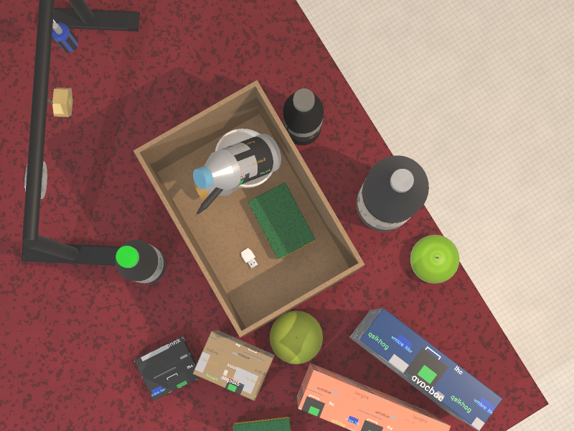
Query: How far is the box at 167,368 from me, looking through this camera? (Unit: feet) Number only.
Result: 5.9
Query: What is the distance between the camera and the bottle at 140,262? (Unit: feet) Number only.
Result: 5.4
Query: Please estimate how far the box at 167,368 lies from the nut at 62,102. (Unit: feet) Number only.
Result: 1.5
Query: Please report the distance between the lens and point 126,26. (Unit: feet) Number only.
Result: 6.1
